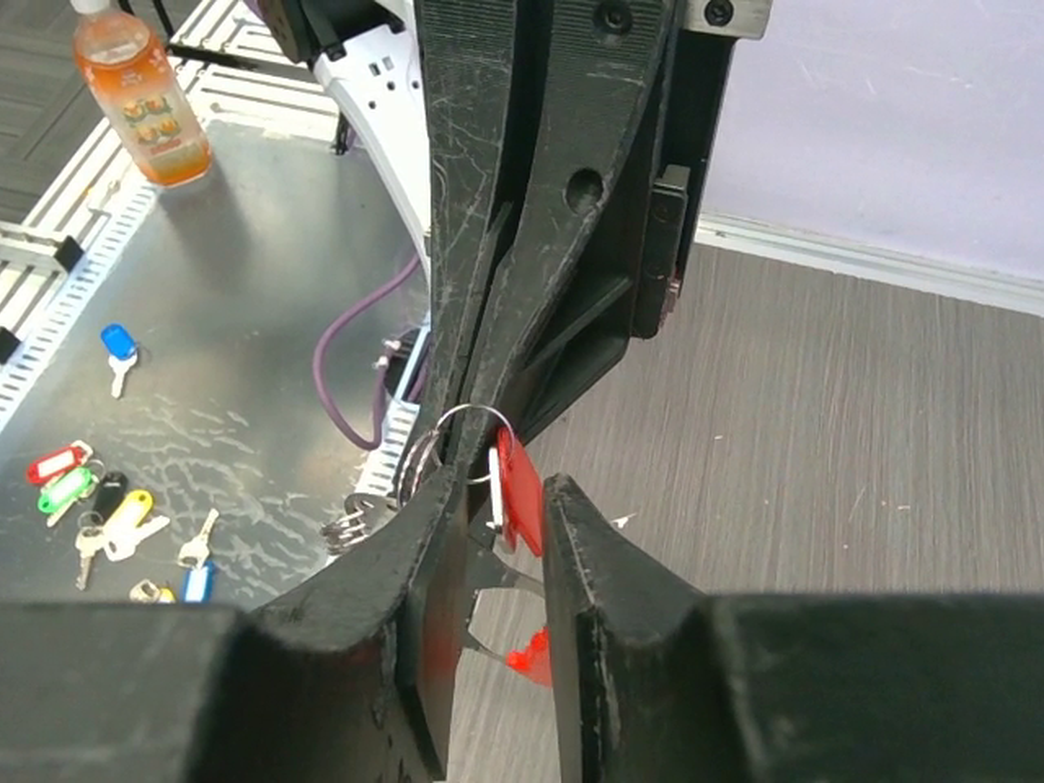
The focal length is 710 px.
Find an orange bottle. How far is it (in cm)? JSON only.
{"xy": [119, 49], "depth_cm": 64.6}
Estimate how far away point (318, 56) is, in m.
0.463
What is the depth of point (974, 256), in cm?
76.7
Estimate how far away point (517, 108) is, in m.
0.151
